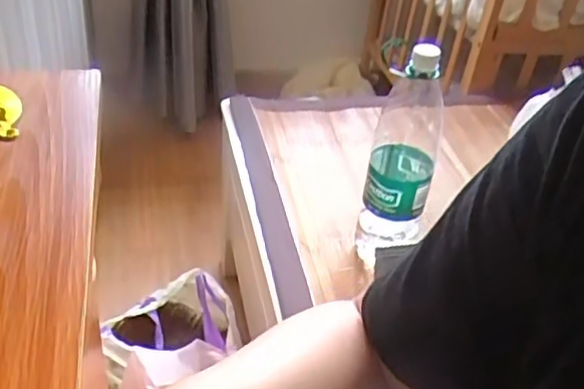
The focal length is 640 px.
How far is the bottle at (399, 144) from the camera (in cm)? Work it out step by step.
Edge pixels: (422, 42), (384, 245)
True span ≈ 28.1 cm
Span in the image = sqrt((422 - 384)^2 + (245 - 42)^2) = 207 px
Distance = focal length * true span / span in the image = 640 * 28.1 / 207 = 86.9 cm
